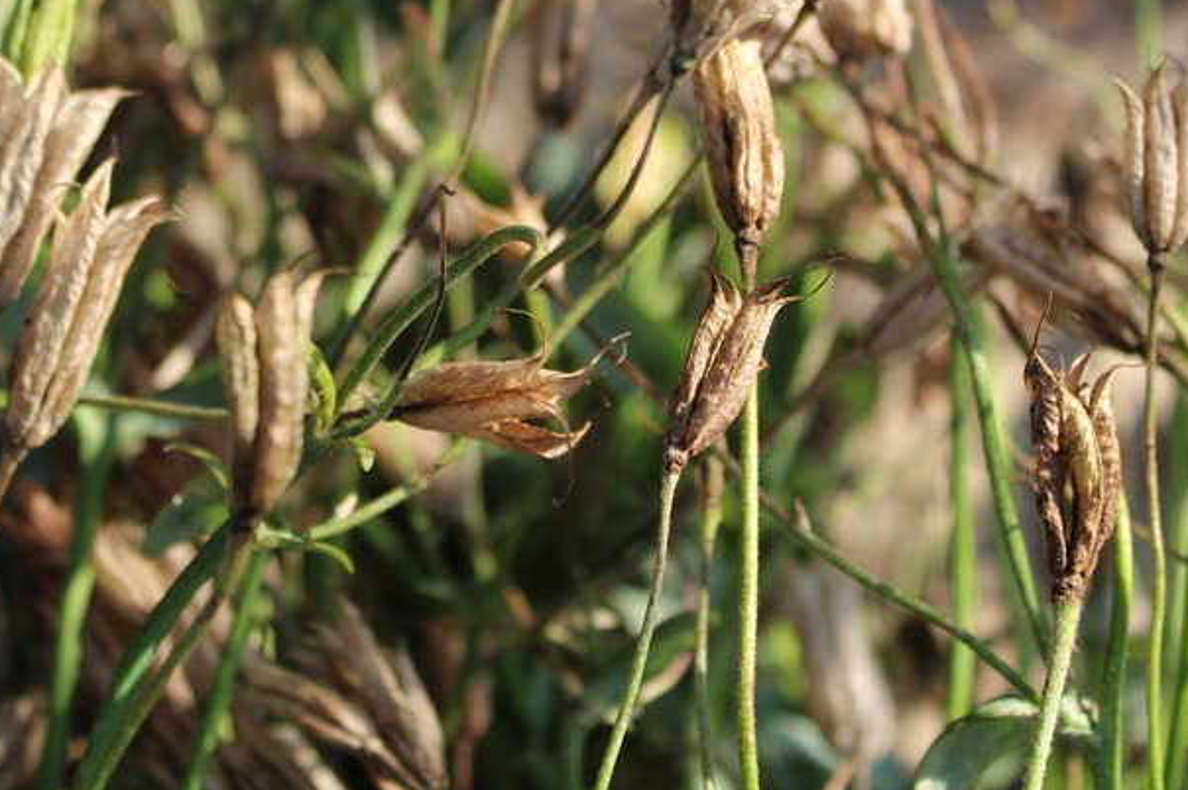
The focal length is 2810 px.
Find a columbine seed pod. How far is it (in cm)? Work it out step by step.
Pixel: (73, 307)
Edges: (18, 447), (113, 162)
Size in pixels = sqrt((113 - 18)^2 + (447 - 162)^2) = 300 px
True size ≈ 2.0 cm
Depth = focal length * true size / size in pixels = 2810 * 2.0 / 300 = 18.7 cm
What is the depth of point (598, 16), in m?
0.253
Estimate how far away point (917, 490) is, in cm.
31.6
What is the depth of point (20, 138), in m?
0.197
